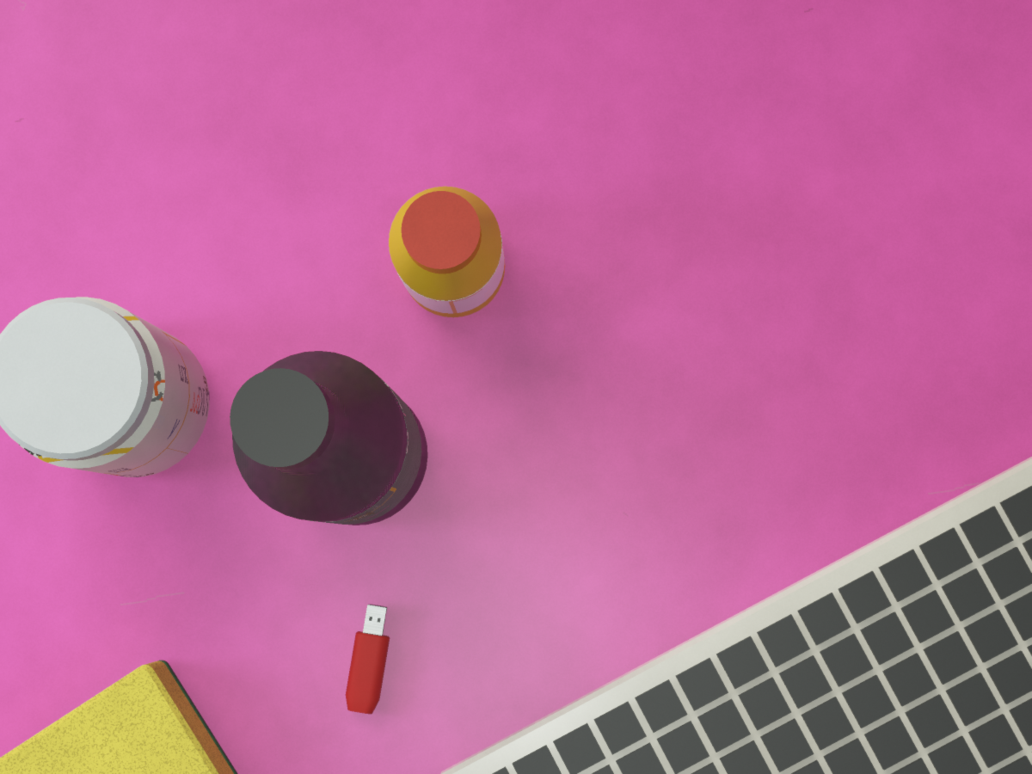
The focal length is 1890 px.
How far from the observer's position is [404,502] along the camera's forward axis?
0.782 meters

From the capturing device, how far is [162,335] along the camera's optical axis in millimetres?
739

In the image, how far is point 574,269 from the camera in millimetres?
806

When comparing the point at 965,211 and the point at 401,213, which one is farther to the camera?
the point at 965,211

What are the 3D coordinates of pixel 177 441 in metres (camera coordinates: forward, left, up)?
(0.762, 0.136, -0.022)

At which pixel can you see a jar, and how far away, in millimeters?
(100, 389), 686 millimeters

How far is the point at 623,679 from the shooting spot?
77.8 centimetres

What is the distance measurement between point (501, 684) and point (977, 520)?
0.208m

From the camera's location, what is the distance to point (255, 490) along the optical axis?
0.658m

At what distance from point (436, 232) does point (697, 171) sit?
0.147m

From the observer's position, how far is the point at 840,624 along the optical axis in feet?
2.542

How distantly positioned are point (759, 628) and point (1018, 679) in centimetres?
10.7

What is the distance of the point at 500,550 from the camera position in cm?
79.7

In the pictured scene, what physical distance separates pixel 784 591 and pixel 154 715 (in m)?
0.262

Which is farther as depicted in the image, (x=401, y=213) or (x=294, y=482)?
(x=401, y=213)

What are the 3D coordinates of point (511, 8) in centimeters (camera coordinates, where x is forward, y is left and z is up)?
(81.6, 0.2, 16.4)

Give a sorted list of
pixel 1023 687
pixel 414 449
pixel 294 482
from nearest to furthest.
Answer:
pixel 294 482, pixel 414 449, pixel 1023 687

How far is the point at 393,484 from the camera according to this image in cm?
68.5
